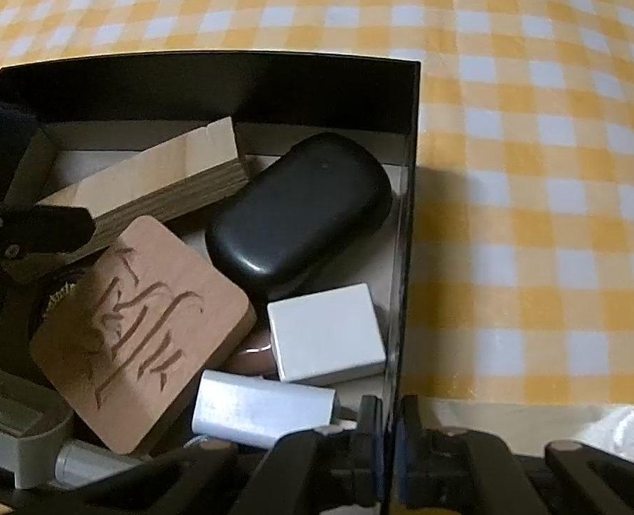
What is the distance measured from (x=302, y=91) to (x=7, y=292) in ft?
0.568

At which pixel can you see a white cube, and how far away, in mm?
(326, 342), 188 mm

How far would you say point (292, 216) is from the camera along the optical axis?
202 millimetres

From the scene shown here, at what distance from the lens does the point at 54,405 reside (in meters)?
0.182

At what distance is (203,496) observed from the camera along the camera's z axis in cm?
7.4

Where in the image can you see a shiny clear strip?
(615, 422)

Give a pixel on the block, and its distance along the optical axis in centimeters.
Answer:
(163, 181), 21.0 centimeters

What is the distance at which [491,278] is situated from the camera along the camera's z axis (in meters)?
0.216

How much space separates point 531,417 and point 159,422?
0.459 feet

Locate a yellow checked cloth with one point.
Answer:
(523, 68)

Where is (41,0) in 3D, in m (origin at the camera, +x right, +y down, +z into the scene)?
(-0.224, -0.200, 0.338)

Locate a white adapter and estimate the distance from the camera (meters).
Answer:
(261,409), 0.166 meters

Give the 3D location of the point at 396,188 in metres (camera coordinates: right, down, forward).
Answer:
(0.035, -0.031, 0.231)

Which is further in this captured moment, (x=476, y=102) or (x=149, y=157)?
(x=476, y=102)

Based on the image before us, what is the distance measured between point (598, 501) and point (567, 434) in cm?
13.7

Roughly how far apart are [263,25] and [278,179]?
0.138 m

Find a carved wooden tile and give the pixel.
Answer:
[142,330]

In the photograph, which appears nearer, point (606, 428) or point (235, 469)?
point (235, 469)

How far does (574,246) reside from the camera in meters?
0.218

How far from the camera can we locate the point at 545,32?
273 millimetres

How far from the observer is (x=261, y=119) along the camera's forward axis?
227 millimetres

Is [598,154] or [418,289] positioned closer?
[418,289]

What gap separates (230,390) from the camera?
0.170m
